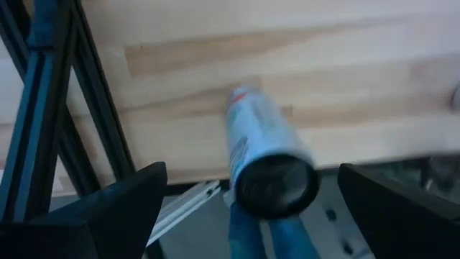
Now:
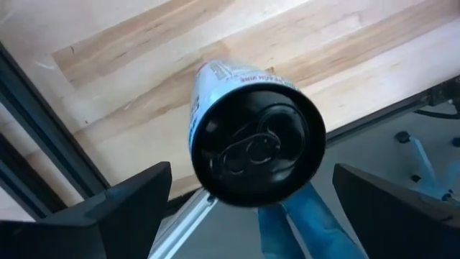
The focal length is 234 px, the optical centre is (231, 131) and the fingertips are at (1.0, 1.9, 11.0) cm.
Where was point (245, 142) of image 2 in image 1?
[267, 183]
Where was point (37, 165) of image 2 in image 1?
[80, 126]
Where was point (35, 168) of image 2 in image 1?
[77, 128]
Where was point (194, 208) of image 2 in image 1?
[194, 197]
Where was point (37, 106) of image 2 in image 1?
[99, 82]
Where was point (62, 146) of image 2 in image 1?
[107, 117]
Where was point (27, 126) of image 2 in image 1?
[87, 96]
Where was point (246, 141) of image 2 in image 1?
[268, 183]
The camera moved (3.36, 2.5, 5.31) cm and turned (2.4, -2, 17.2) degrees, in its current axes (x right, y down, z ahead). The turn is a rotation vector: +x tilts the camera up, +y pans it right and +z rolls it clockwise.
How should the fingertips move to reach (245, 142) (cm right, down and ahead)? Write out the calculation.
Match in image 1: (267, 183)
Lens distortion: small
With the camera's turn undone = (267, 183) rotated by (-2.4, 2, -17.2) degrees = (291, 179)
Shift in x = 291 - 245 = 46 px
Pixels from centre = 291 - 231 = 60 px
Depth = (focal length · move right - pixels from centre · move ahead) / shift = (234 · 3.36 - 60 · 5.31) / 46 = (786.24 - 318.6) / 46 = 467.64 / 46 = 10.2 cm
Right of the camera = (x - centre x) · depth / focal length = (245 - 231) · 10.2 / 234 = 0.6 cm
Down from the camera = (y - centre y) · depth / focal length = (142 - 131) · 10.2 / 234 = 0.5 cm
From the fingertips = (right, down, depth) - fingertips = (0.6, 0.5, 10.2) - (1.0, 1.9, 11.0) = (-0.4, -1.4, -0.8) cm
Between the fingers? maybe
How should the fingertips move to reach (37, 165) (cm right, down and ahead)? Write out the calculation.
Match in image 1: (80, 126)
Lens distortion: small
With the camera's turn undone = (80, 126) rotated by (-2.4, 2, -17.2) degrees = (97, 179)
Shift in x = 97 - 37 = 60 px
Pixels from centre = 97 - 231 = -134 px
Depth = (focal length · move right - pixels from centre · move ahead) / shift = (234 · 3.36 - (-134) · 5.31) / 60 = (786.24 - (-711.54)) / 60 = 1497.78 / 60 = 25.0 cm
Right of the camera ≈ -21.2 cm
Down from the camera ≈ 3.7 cm
From the fingertips = (right, down, depth) - fingertips = (-21.2, 3.7, 25.0) - (1.0, 1.9, 11.0) = (-22.2, 1.8, 14.0) cm
Between the fingers? no
